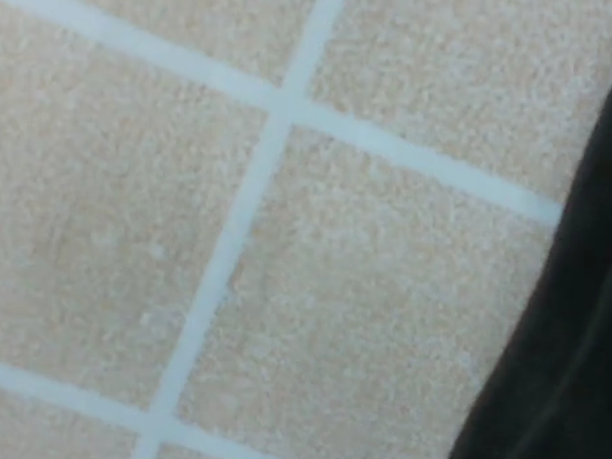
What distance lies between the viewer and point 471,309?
0.132 meters

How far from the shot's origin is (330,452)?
136 mm

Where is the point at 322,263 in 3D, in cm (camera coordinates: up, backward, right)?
(-0.4, -13.0, 0.2)

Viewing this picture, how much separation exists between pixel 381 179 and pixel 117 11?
32mm

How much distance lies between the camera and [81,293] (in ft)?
0.422

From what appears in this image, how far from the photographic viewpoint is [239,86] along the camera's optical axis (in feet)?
0.406

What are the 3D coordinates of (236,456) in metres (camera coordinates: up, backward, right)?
(-0.026, -0.135, -0.008)

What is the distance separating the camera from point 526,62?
125 millimetres

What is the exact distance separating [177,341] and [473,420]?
33mm

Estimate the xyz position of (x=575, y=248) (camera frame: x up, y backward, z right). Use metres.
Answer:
(-0.002, -0.125, 0.028)

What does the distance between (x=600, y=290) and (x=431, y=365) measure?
21 mm

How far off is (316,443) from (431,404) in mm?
14

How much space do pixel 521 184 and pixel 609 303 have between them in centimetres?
1.6

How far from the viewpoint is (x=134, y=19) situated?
0.121m

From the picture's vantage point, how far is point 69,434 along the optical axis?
133 millimetres

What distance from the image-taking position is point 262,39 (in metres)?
0.123

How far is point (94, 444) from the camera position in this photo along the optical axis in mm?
133

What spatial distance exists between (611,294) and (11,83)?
0.064 m
